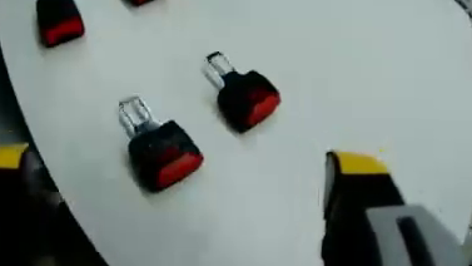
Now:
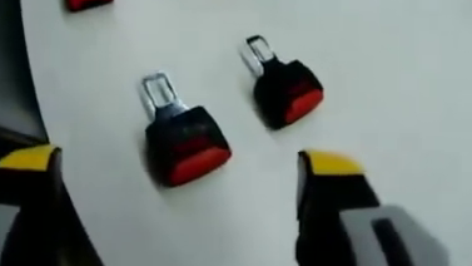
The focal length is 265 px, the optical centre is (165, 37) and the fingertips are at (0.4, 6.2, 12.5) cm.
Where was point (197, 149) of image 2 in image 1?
[173, 158]
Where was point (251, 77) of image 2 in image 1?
[213, 89]
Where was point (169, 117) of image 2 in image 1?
[146, 132]
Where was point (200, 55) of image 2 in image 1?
[167, 75]
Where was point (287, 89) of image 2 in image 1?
[247, 97]
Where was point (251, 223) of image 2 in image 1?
[230, 216]
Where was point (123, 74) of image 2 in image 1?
[101, 99]
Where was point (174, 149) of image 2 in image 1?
[154, 159]
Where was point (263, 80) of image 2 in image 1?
[225, 92]
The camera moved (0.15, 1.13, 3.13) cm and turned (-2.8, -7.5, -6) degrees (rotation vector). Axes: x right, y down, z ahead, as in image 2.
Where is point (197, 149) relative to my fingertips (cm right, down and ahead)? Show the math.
In image 1: (173, 158)
Lens distortion: small
Without the rotation = (173, 158) rotated by (2.8, 7.5, 6) degrees = (195, 146)
Disparity in y = 146 - 149 = -3 px, too small to triangulate
Depth by eye ≈ 16.2 cm
Right of the camera ≈ 2.1 cm
Down from the camera ≈ 7.4 cm
From the fingertips = (right, down, depth) - fingertips = (2.1, 7.4, 16.2) - (0.4, 6.2, 12.5) = (1.7, 1.2, 3.7) cm
Between the fingers? no
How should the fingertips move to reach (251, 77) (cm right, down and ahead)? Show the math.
In image 1: (213, 89)
Lens distortion: small
Without the rotation = (213, 89) rotated by (2.8, 7.5, 6) degrees = (244, 84)
Disparity in x = 244 - 251 = -7 px, too small to triangulate
Depth by eye ≈ 22.8 cm
Right of the camera ≈ 7.7 cm
Down from the camera ≈ 3.6 cm
From the fingertips = (right, down, depth) - fingertips = (7.7, 3.6, 22.8) - (0.4, 6.2, 12.5) = (7.3, -2.6, 10.3) cm
Between the fingers? no
